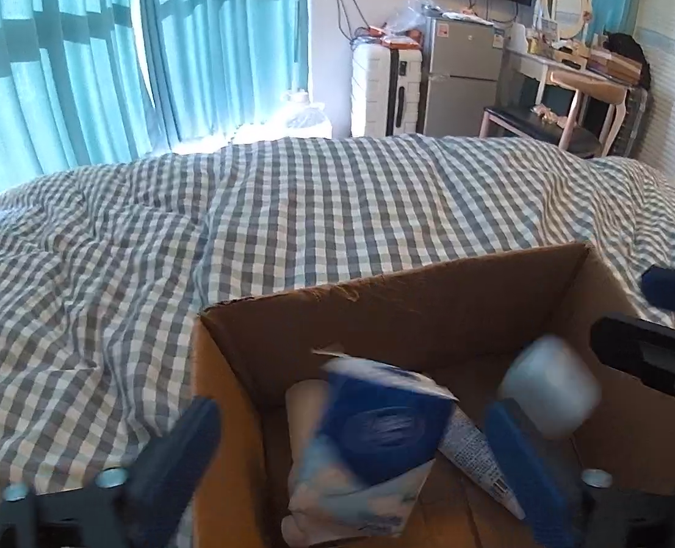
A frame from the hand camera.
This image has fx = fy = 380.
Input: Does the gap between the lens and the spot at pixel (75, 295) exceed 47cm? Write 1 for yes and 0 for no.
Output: 0
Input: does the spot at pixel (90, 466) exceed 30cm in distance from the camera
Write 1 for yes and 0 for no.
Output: 0
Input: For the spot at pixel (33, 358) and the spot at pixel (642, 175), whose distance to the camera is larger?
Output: The spot at pixel (642, 175) is the more distant one.
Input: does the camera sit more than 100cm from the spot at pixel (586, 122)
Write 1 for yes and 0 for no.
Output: 1
